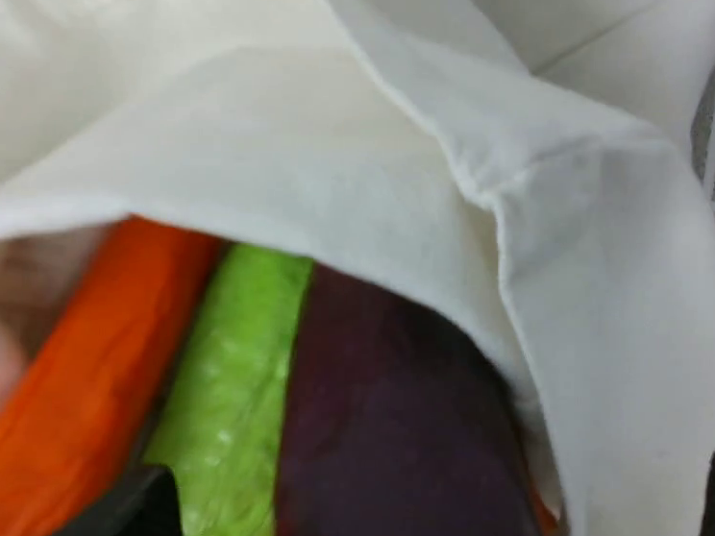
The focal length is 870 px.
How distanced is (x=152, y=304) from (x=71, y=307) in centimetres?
1.8

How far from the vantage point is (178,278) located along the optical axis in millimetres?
192

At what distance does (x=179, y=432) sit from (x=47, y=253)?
0.160 feet

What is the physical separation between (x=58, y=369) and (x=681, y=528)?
13.1cm

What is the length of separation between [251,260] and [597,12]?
118 mm

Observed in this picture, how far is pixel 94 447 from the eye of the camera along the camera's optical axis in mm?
183

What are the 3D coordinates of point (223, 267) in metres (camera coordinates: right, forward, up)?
(-0.030, 0.197, 0.000)

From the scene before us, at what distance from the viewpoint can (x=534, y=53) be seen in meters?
0.237

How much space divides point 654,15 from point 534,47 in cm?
3.2

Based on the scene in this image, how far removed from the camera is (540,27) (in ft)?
0.777

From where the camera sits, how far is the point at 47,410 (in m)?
0.183

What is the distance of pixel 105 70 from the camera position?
19.5cm

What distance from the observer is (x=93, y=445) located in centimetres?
18.3

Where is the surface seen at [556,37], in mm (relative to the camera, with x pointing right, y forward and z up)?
(54, 236, 62)

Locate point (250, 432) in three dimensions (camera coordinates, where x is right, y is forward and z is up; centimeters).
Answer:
(-2.3, 19.0, -3.6)

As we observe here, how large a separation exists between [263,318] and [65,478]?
5.2 centimetres

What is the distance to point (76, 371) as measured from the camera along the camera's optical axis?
0.186 meters

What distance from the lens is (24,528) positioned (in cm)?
17.5
